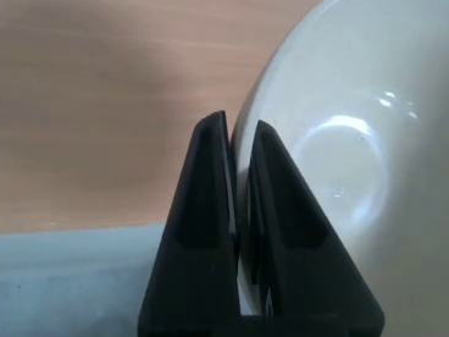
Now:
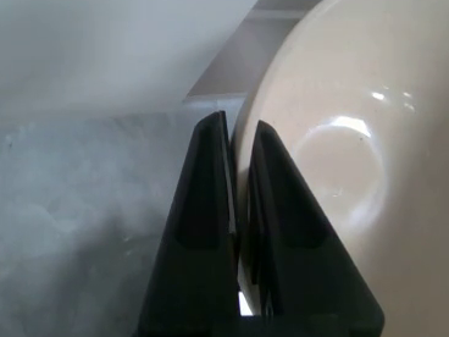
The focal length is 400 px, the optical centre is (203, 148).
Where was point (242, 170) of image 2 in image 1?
on the gripper
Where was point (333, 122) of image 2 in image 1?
moved
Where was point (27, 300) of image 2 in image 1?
out of view
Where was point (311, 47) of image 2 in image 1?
moved
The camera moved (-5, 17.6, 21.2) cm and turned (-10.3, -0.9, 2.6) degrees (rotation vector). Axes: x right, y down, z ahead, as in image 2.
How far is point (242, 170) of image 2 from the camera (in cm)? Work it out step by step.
Match in image 1: it moves with the camera, so can't triangulate
Depth by eye: about 10.2 cm
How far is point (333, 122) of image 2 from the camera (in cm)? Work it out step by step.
Match in image 1: it moved, so can't triangulate
Depth by eye: about 17.0 cm
